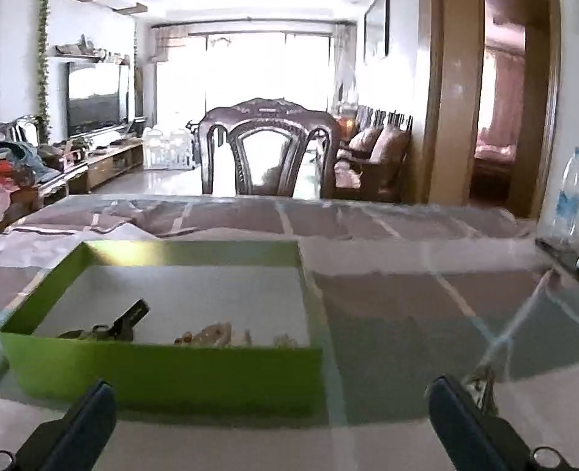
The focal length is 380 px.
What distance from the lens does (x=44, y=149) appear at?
10.160 feet

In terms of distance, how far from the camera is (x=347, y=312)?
17.58 inches

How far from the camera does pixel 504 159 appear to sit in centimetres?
440.6

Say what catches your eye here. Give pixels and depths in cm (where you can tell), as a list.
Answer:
- chair (272,154): 118.7 cm
- water bottle (570,197)

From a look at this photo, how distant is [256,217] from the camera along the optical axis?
76.2cm

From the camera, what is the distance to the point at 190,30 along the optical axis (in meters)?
5.090

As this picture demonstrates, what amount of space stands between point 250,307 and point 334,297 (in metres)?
0.125

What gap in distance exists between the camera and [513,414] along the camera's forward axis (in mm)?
283

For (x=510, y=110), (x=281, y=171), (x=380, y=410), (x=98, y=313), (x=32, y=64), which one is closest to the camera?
(x=380, y=410)

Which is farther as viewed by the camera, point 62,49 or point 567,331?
point 62,49

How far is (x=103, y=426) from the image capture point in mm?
92

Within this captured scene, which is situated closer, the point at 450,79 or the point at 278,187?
the point at 278,187

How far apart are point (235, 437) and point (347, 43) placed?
19.112 ft

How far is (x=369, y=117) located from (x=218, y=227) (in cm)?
373.8

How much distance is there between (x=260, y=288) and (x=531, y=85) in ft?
11.554

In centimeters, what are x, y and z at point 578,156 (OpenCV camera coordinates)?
(75.5, -22.8, 76.0)

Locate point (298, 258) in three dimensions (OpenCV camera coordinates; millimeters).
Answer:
(11, 27, 448)

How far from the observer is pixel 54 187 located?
2.891 m
